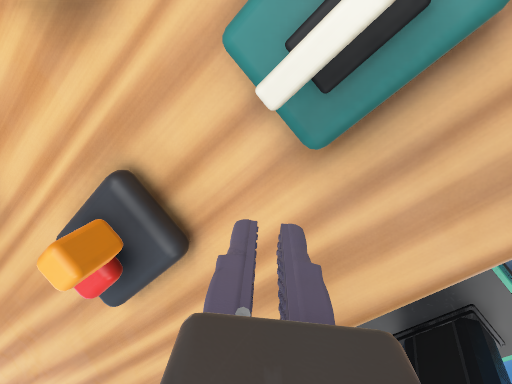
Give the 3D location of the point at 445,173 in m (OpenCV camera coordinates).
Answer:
(0.114, -0.011, 0.201)

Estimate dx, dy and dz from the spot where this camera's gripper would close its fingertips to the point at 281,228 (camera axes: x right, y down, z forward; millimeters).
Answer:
(6, -5, -9)

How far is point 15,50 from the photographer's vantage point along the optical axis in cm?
28.3

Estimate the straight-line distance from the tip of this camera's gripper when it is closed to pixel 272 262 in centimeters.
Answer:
10.5

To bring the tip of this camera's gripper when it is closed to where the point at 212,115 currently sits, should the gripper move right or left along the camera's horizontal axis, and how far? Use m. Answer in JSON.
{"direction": "left", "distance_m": 0.037}

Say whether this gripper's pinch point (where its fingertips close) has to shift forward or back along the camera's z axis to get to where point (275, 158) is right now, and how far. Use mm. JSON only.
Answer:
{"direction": "forward", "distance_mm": 68}

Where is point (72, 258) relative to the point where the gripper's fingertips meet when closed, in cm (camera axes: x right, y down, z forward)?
(-10.7, 1.4, 1.8)

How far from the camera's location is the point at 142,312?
341 millimetres

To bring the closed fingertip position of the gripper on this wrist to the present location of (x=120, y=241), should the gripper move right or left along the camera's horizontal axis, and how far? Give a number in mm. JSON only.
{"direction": "left", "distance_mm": 92}

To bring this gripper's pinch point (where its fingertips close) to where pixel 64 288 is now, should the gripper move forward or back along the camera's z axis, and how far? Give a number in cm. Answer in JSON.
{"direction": "forward", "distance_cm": 2.3}

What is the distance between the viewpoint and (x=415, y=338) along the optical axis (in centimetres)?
81.4

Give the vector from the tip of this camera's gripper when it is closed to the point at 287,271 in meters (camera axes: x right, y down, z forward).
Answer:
(0.006, 0.006, -0.045)

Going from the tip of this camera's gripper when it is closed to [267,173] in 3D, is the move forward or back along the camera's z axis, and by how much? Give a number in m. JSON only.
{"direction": "forward", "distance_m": 0.074}

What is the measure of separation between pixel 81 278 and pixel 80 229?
0.097 feet

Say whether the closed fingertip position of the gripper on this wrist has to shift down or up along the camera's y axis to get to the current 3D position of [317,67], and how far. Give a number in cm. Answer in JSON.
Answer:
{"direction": "up", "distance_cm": 7.4}

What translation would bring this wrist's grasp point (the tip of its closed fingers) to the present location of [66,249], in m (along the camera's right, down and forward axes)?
(-0.111, 0.009, 0.018)

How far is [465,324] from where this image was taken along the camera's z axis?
0.745m

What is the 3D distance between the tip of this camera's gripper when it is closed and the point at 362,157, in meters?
0.090

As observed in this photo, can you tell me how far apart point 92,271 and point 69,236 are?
2.4cm

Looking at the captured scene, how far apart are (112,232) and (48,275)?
0.135 feet
